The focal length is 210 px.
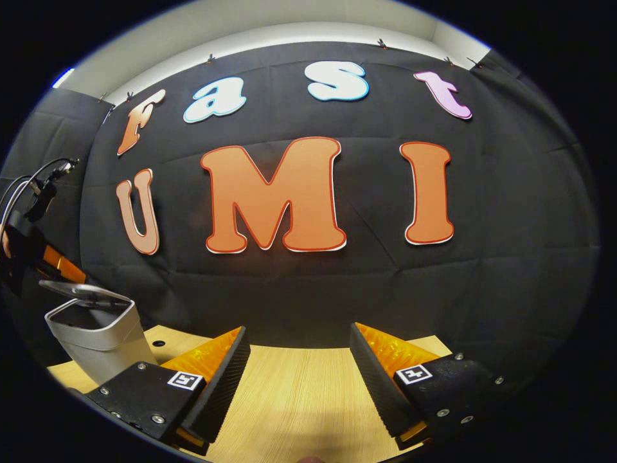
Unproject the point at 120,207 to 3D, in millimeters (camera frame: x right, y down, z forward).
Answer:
(-687, -110, 516)

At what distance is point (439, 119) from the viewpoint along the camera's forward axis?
0.427 meters

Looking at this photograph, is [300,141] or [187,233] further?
[187,233]

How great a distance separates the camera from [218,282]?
0.512 meters

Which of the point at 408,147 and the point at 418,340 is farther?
the point at 418,340

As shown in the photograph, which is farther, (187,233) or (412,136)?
(187,233)

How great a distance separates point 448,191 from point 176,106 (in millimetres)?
921

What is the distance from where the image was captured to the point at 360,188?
456mm

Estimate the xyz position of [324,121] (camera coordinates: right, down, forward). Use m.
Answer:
(0.047, -0.317, 0.453)

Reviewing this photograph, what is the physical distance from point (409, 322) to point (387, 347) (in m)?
0.516

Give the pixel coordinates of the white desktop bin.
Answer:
[101,347]

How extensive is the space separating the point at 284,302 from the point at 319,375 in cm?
25.0

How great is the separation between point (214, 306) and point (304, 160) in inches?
20.59

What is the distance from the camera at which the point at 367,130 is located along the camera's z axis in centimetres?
44.6

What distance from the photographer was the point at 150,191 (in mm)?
466

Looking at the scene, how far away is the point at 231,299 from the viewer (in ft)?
1.699

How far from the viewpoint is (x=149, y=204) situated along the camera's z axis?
47.4 centimetres

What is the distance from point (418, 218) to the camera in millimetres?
453
